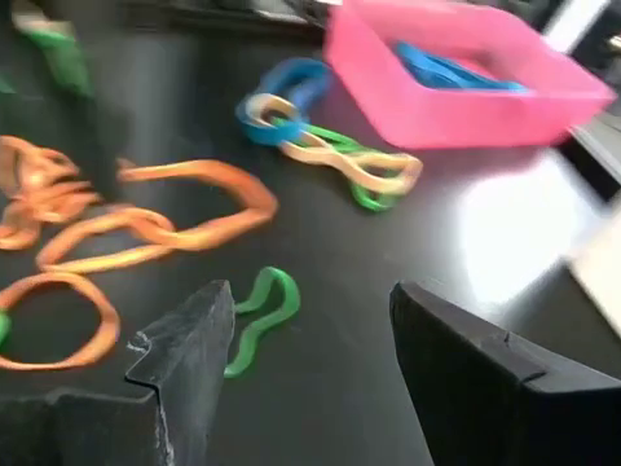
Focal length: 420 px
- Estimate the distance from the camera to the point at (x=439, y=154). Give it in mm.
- Measured from the camera, the point at (x=439, y=154) is 416 mm away.
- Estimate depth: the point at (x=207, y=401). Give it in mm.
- Looking through the camera, the point at (x=207, y=401) is about 83 mm away.
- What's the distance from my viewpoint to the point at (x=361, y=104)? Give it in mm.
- The scene depth at the point at (x=361, y=104) is 426 mm.
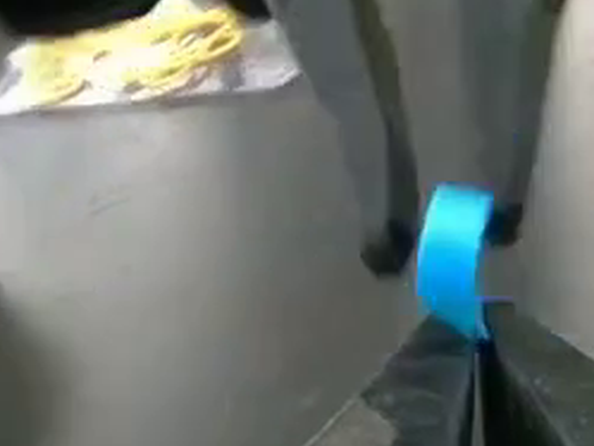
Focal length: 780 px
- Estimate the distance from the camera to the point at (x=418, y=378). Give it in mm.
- Measured from the camera, the point at (x=418, y=378) is 79 mm away.
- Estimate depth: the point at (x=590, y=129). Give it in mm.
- Looking through the camera, the point at (x=590, y=129) is about 357 mm away.
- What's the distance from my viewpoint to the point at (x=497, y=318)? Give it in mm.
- The scene depth at the point at (x=497, y=318) is 97 mm.
